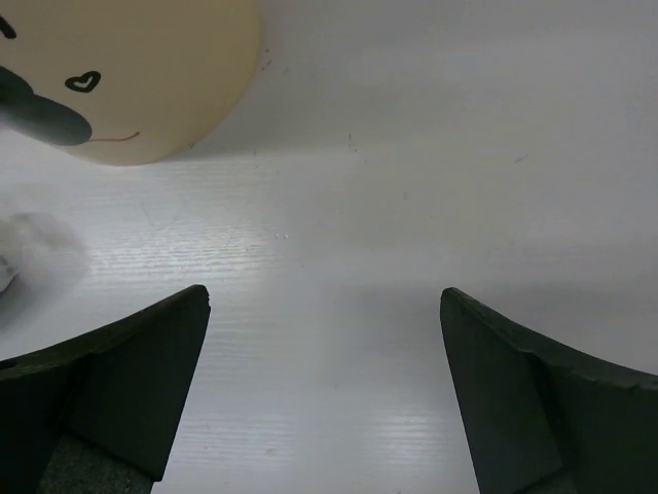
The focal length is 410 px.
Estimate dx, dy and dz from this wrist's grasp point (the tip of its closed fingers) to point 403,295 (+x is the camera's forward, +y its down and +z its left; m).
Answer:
(0.138, 0.018, -0.052)

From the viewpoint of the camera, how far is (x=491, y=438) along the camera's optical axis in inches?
3.92

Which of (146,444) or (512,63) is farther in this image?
(512,63)

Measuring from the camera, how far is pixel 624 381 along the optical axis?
2.59 inches

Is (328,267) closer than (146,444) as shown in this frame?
No

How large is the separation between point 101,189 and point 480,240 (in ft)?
0.92

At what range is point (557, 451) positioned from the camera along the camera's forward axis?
0.229 ft

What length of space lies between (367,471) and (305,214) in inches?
7.36

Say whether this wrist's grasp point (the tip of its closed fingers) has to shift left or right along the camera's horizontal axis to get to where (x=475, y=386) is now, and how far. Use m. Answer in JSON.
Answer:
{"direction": "right", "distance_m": 0.044}

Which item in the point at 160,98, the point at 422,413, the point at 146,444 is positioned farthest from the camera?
the point at 422,413

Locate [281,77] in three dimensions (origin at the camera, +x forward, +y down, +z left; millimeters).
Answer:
(299, -124, 42)

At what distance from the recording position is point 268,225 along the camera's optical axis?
11.53 inches

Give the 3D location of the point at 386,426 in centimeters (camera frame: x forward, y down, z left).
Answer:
(28.3, 12.8, -3.4)

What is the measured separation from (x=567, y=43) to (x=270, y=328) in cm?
30.1

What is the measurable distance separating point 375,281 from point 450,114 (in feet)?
0.44

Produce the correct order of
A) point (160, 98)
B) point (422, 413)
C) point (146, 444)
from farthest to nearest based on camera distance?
point (422, 413) > point (160, 98) > point (146, 444)

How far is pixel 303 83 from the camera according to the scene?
298mm

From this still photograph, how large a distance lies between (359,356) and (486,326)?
7.60 inches

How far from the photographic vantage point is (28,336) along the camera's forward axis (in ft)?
0.96

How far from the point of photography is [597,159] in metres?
0.29

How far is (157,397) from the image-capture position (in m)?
0.11

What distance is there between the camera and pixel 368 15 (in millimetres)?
300

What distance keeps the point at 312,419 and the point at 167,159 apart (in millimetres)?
217

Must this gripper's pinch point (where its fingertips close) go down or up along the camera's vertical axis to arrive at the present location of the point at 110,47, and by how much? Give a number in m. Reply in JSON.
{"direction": "up", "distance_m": 0.105}

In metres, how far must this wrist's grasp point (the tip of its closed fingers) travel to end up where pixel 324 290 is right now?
0.14

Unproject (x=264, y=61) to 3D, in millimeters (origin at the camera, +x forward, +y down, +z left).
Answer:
(300, -137, 55)

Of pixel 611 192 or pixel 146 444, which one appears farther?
pixel 611 192
